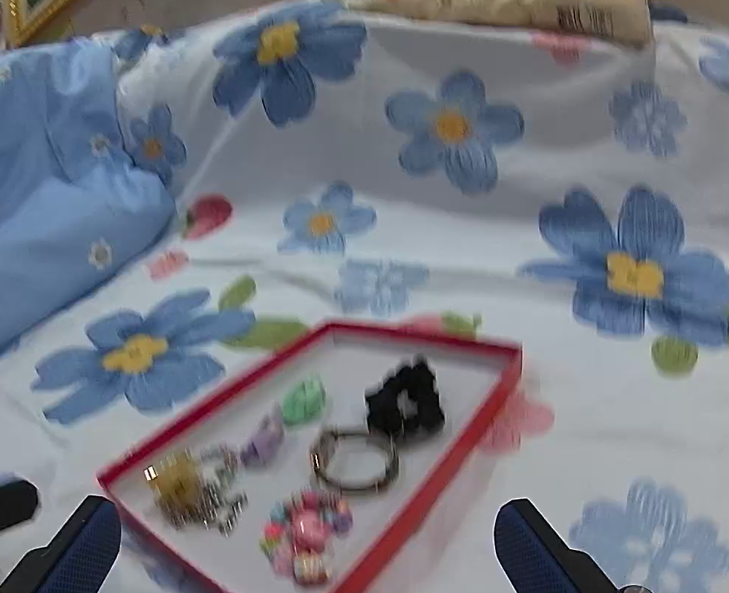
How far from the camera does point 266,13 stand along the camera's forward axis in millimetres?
675

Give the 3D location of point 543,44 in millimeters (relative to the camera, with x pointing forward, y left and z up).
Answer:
(511, -244, 341)

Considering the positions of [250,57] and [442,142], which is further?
[250,57]

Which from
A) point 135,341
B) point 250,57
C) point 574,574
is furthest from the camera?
point 250,57

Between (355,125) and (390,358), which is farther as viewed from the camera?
(355,125)

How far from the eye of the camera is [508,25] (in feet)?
1.774

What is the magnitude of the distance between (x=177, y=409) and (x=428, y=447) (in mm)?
232

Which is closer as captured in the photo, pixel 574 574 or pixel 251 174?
pixel 574 574

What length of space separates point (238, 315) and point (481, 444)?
1.133ft

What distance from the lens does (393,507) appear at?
0.257 metres

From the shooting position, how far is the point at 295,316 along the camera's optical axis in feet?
1.751

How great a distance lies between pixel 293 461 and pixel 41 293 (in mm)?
548

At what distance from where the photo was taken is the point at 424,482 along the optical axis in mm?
235

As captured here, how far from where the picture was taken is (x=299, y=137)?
0.660 meters

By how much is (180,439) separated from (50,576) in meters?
0.298

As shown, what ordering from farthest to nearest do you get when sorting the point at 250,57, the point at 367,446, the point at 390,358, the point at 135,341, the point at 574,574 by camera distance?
the point at 250,57 → the point at 135,341 → the point at 390,358 → the point at 367,446 → the point at 574,574

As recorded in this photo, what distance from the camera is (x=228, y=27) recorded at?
0.710 m

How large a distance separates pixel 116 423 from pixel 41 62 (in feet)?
2.945

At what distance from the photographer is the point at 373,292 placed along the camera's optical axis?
539 mm

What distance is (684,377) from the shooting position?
12.76 inches

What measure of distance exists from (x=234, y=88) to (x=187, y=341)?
1.433ft

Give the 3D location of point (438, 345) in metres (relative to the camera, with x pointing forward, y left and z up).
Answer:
(0.413, -0.068, -0.043)

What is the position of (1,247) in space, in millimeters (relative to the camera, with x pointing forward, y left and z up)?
(576, 585, 109)
